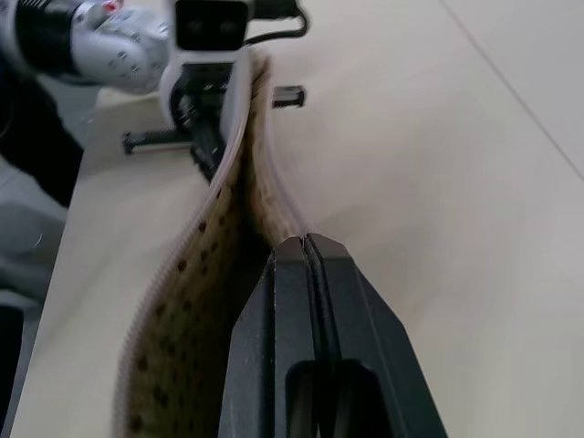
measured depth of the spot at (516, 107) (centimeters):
34
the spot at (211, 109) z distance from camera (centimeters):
22
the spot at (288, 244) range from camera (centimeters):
9
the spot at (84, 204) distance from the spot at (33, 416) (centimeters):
14
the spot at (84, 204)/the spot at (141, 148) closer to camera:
spot at (141, 148)
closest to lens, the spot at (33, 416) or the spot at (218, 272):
spot at (218, 272)
